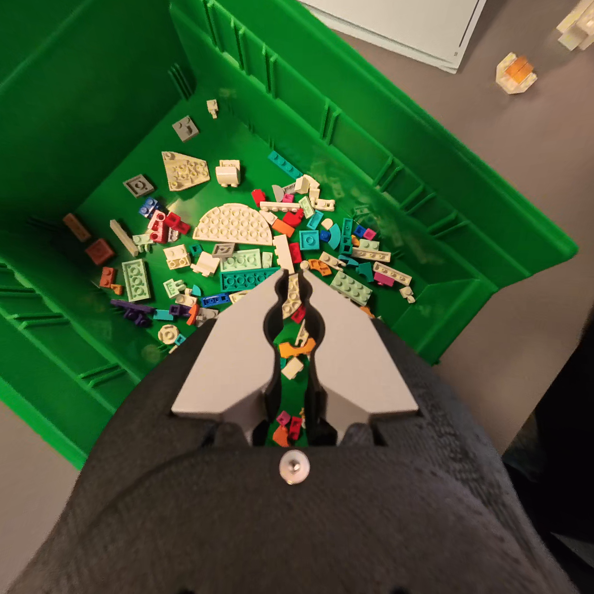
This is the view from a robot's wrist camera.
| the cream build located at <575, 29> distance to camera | 21 cm |
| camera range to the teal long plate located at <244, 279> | 20 cm |
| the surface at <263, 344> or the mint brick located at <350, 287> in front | the surface at <263, 344> |
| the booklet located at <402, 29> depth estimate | 21 cm |
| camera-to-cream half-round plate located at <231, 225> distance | 20 cm |
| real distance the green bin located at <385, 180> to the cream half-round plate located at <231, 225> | 12 cm |
